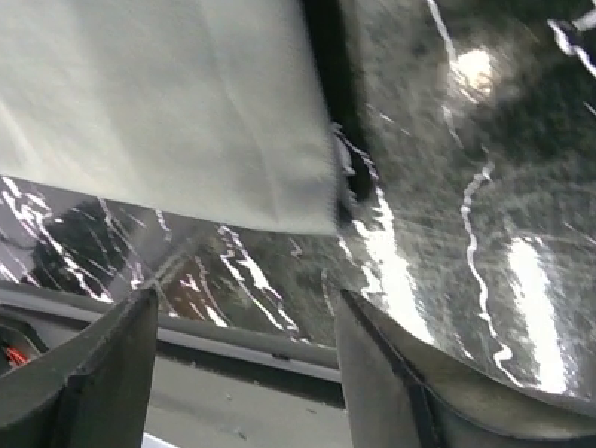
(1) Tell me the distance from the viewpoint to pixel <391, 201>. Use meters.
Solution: 0.176
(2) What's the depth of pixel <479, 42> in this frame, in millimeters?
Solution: 132
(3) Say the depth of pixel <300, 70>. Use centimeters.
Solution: 15.1
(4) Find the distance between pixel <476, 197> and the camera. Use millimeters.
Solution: 159
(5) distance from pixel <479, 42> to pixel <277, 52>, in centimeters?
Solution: 4.9
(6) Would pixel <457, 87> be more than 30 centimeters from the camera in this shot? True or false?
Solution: false
